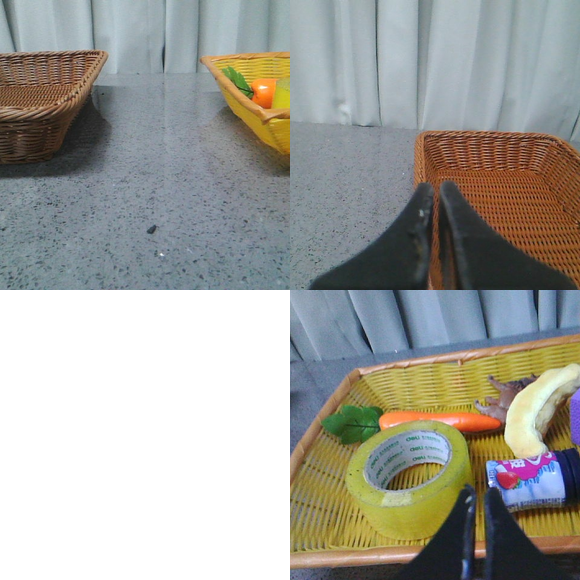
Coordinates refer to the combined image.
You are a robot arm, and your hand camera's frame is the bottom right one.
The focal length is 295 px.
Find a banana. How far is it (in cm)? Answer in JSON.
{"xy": [539, 408], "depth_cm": 31.0}
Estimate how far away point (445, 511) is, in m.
0.248
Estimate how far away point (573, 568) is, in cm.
23.1
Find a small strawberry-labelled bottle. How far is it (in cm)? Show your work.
Position in the image: (537, 479)
Opposite edges: (533, 458), (540, 507)
Size in pixels = √((540 − 533)² + (507 − 458)²) = 49 px
Real size ≈ 4.1 cm
Distance = focal length × real size / size in pixels = 295 × 4.1 / 49 = 24.7 cm
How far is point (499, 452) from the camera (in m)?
0.332
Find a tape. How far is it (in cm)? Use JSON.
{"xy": [409, 478], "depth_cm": 32.2}
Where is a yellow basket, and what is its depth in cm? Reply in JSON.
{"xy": [539, 527], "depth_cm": 25.3}
